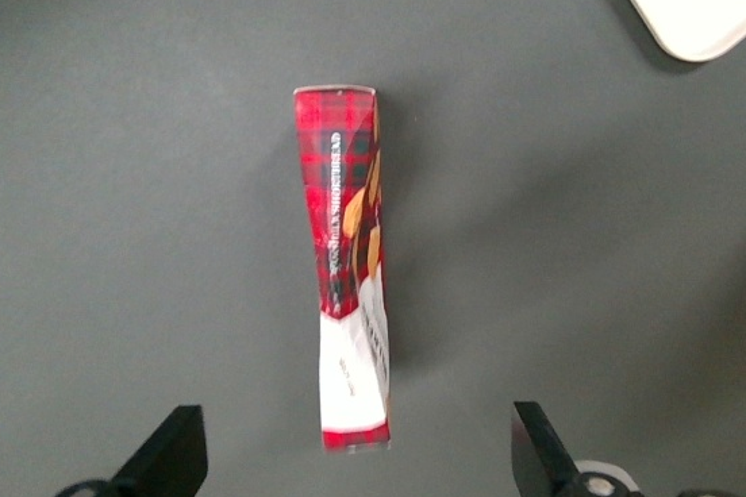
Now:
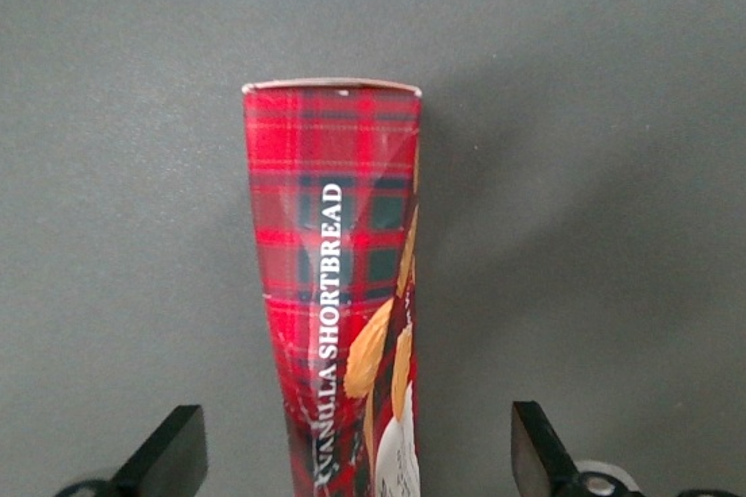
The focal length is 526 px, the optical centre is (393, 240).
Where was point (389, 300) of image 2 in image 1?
[363, 188]
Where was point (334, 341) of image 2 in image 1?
[337, 205]
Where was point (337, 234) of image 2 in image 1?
[337, 155]
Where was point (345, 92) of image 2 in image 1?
[340, 92]
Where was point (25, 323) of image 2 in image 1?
[141, 238]
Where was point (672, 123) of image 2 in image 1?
[528, 90]
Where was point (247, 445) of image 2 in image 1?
[284, 307]
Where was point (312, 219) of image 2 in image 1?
[325, 149]
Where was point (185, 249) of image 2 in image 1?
[239, 185]
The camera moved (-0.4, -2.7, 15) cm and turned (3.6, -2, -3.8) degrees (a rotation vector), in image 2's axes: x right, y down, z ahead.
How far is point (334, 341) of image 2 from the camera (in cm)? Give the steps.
Match in image 1: (337, 205)
Lens distortion: small
Without the rotation = (337, 205) rotated by (-3.6, 2, 3.8) degrees = (357, 235)
Disparity in y = 235 - 341 = -106 px
Pixels from centre = 235 - 240 = -5 px
Depth = (focal length * move down - pixels from centre * move ahead) / disparity = (526 * (-2.7) - (-5) * 15) / (-106) = (-1420.2 - (-75)) / (-106) = -1345.2 / (-106) = 12.7 cm
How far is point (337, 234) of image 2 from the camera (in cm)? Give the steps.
Match in image 1: (337, 155)
Lens distortion: small
Without the rotation = (337, 155) rotated by (-3.6, 2, 3.8) degrees = (360, 186)
Disparity in y = 186 - 234 = -48 px
Pixels from centre = 186 - 240 = -54 px
Depth = (focal length * move down - pixels from centre * move ahead) / disparity = (526 * (-2.7) - (-54) * 15) / (-48) = (-1420.2 - (-810)) / (-48) = -610.2 / (-48) = 12.7 cm
